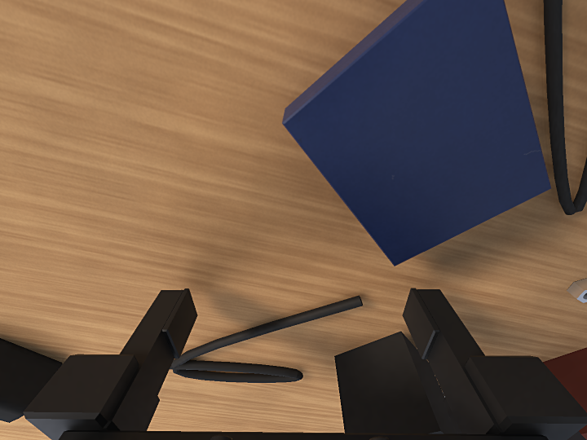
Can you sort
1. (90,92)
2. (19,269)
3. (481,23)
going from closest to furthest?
(481,23)
(90,92)
(19,269)

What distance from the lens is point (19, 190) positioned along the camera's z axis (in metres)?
0.086

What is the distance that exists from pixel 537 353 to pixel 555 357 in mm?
14

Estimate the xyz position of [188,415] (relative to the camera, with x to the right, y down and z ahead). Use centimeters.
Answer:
(-8.4, 15.8, 19.4)

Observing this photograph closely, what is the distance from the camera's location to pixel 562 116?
2.72 inches

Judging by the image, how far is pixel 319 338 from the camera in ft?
0.442

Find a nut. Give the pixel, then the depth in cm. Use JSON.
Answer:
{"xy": [579, 290], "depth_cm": 10.7}

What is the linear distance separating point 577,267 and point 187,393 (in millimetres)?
234

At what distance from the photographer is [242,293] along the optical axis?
11.5 cm

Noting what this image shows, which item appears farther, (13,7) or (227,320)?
(227,320)

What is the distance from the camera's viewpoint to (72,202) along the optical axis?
88mm

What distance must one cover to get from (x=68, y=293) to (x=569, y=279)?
9.13 inches

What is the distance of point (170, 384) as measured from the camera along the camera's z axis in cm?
16.5

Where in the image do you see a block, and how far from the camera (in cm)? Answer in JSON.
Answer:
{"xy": [425, 125], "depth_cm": 5.3}

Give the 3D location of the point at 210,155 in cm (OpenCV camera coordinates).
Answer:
(-2.7, -2.1, 7.9)

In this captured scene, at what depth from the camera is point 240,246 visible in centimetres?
9.9

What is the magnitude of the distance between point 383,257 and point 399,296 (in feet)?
0.090

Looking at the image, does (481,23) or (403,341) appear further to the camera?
(403,341)

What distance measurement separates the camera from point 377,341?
0.441 ft
